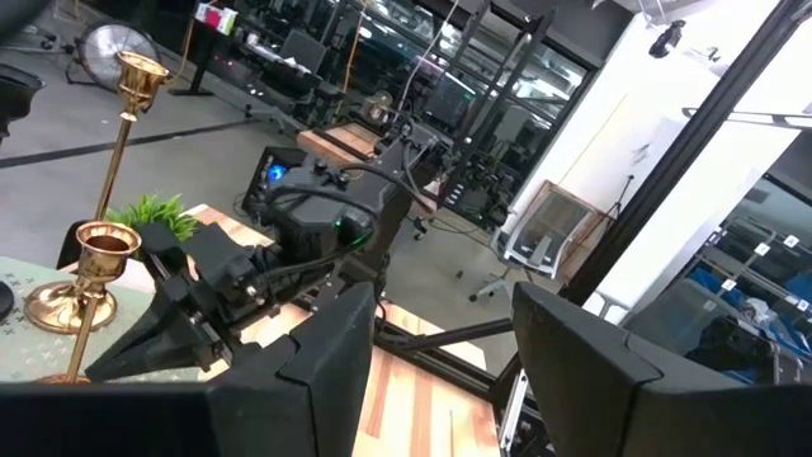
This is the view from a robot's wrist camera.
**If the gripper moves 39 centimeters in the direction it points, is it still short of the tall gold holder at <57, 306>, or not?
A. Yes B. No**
B.

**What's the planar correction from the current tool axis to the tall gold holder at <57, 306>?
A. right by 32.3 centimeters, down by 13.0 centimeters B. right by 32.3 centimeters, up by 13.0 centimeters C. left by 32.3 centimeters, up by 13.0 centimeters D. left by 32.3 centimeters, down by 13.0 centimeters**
D.

